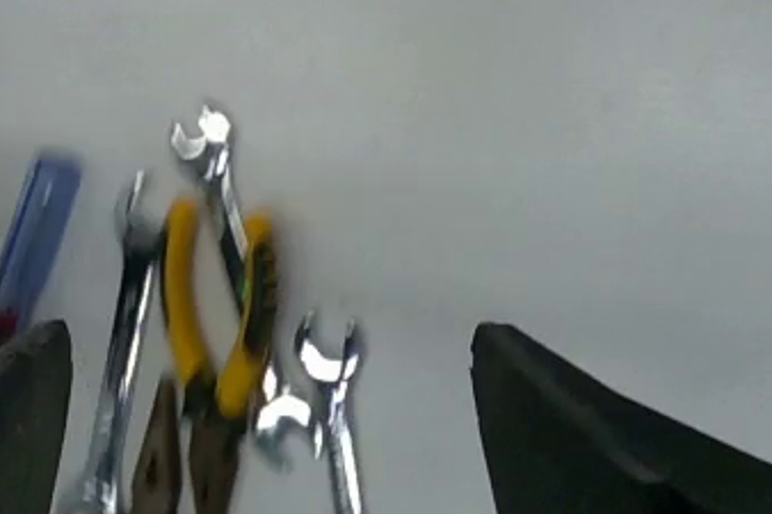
If sunlight bounced off a mirror at the small wrench near [92, 494] and landed on the silver wrench near [330, 373], which way in the frame would the reflected light travel, left or right? Answer: right
If a scanner swept across the photo starting from its left edge, which would it reach first, the silver wrench near [330, 373] or the small wrench near [92, 494]? Answer: the small wrench
Suppose you tipped the photo onto its side so its top edge faced right. Which of the small wrench near [92, 494] or the silver wrench near [330, 373] would sit nearer the left edge? Answer: the small wrench
Counting pixel rows from the top of the image, which of the small wrench near [92, 494] or the silver wrench near [330, 373] has the higher row index? Answer: the small wrench
